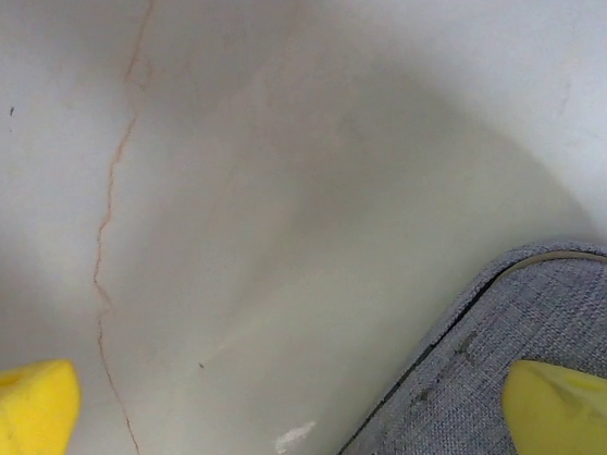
Compared with point x=219, y=195, is point x=7, y=241 closer to the camera? Write 1 for yes and 0 for no.
Answer:
0
Could you estimate how far point x=61, y=419 is from the camera? Round it.
Answer:
Approximately 9cm.
What's the distance to point x=67, y=255 from the camera position? Round it.
Answer:
Approximately 15cm.
Let me know the depth of point x=21, y=205. Round it.
Answer:
Approximately 15cm.
From the camera's point of view, is point x=190, y=430 more than 9cm away? Write 1 for yes and 0 for no.
Answer:
1
